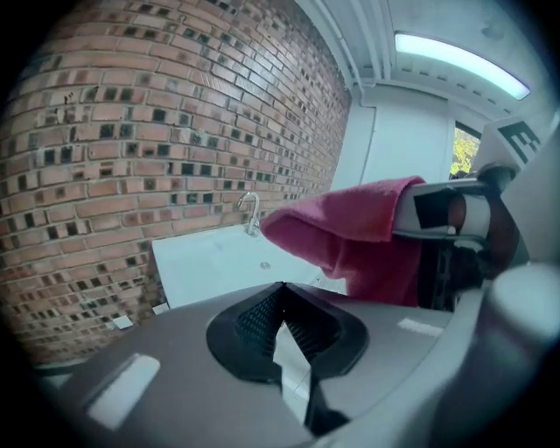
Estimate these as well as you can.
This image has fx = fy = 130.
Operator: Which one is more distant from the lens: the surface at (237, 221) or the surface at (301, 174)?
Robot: the surface at (301, 174)
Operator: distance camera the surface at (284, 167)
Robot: 87.5cm
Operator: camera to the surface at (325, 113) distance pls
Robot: 97.3cm
